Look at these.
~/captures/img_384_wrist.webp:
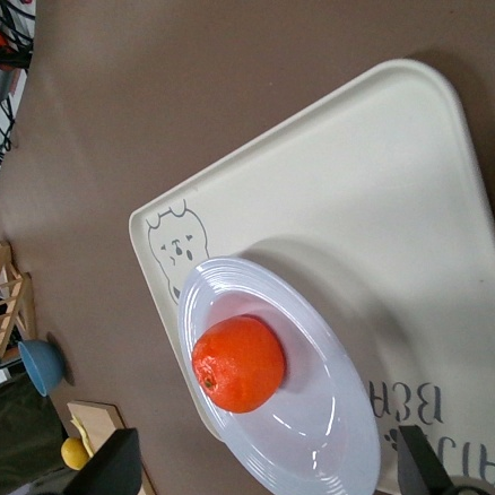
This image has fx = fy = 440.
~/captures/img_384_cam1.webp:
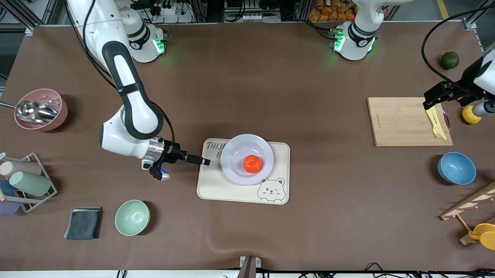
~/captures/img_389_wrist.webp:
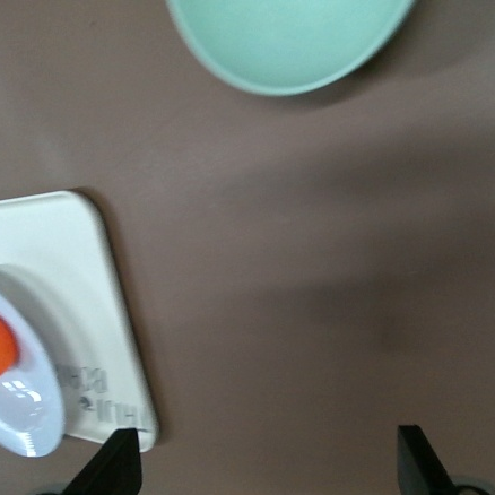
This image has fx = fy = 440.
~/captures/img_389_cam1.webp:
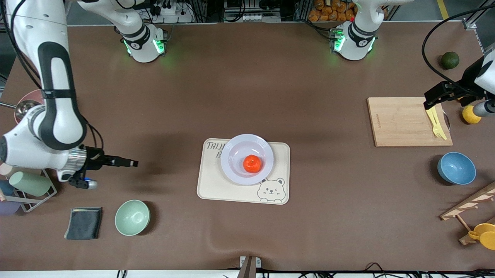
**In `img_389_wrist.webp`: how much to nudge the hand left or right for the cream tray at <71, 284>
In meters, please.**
left by 0.207 metres

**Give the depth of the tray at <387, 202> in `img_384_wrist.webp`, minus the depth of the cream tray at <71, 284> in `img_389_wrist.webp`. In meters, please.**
-0.177 metres

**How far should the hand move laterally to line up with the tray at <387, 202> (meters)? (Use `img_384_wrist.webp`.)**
right by 0.061 metres

